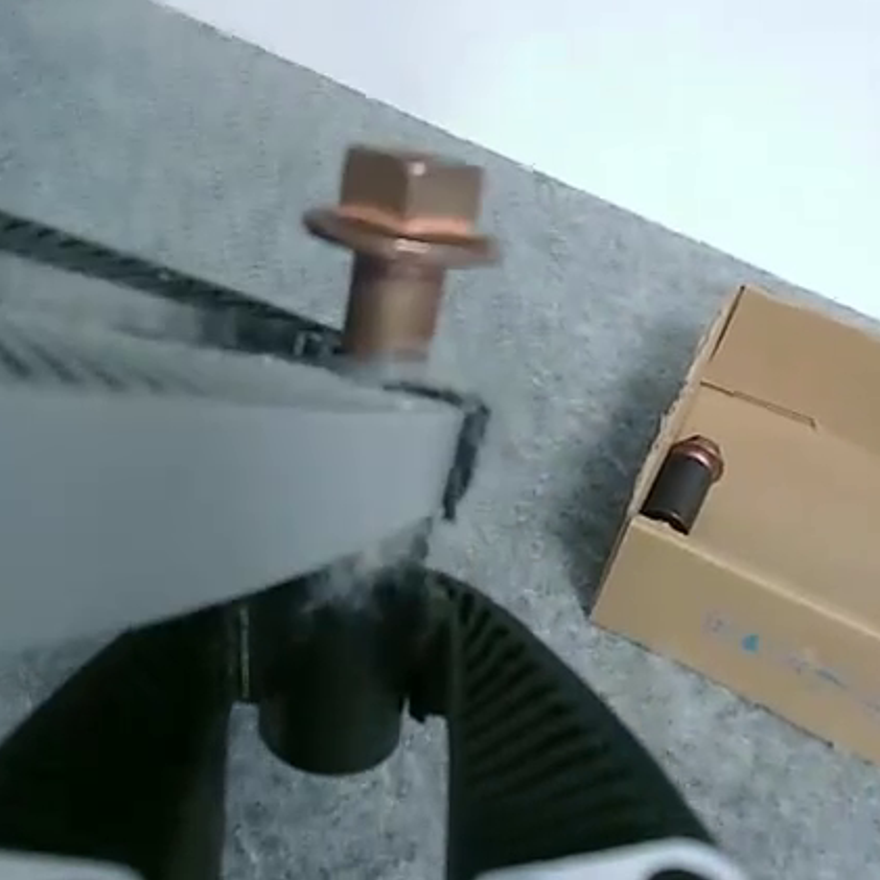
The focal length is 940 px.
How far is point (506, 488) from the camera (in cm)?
35.8
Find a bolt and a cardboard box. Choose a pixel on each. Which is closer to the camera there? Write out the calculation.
Bolt: pixel (404, 212), depth ~ 10.4 cm
Cardboard box: pixel (878, 456), depth ~ 39.3 cm
Compare the depths: 10.4 < 39.3
Answer: bolt
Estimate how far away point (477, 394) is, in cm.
39.9
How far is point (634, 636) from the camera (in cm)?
30.7
